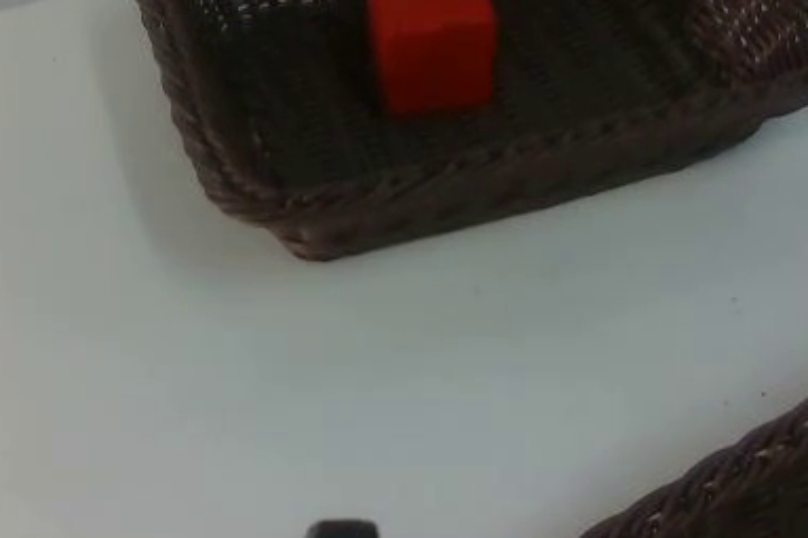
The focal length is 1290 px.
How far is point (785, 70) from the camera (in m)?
0.584
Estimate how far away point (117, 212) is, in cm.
59.0
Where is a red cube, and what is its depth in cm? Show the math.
Pixel: (433, 20)
Opposite edges: (372, 42), (497, 27)
Apparent span = √((497 − 372)² + (42 − 27)²) = 126 px
Physical span ≈ 5.5 cm
Distance from the camera = focal length × physical span ÷ apparent span = 1290 × 5.5 ÷ 126 = 56.3 cm
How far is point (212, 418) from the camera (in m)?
0.525
